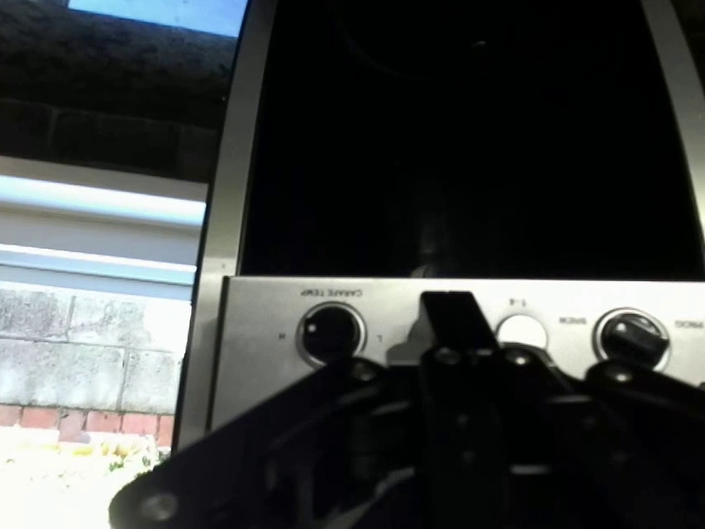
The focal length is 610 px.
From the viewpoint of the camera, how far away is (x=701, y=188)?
22.4 cm

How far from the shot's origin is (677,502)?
0.079 m

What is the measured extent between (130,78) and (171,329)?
0.226 m

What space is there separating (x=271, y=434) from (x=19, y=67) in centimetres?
44.9

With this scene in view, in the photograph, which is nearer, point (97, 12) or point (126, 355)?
point (97, 12)

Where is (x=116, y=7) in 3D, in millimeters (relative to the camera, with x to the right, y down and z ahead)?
(-153, -166, 388)

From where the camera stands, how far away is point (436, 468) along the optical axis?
0.286 feet

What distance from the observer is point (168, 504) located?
8.4 centimetres

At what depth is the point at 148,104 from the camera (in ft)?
1.576

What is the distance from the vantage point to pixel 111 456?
51.6cm

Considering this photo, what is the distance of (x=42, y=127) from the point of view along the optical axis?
1.575 ft

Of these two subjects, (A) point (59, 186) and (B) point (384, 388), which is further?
(A) point (59, 186)

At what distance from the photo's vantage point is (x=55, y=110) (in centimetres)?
48.4

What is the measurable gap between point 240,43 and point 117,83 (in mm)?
226

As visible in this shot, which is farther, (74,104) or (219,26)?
(74,104)

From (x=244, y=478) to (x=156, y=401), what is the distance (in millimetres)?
484

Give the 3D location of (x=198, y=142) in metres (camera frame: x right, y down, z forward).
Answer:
(-0.129, -0.102, 0.503)
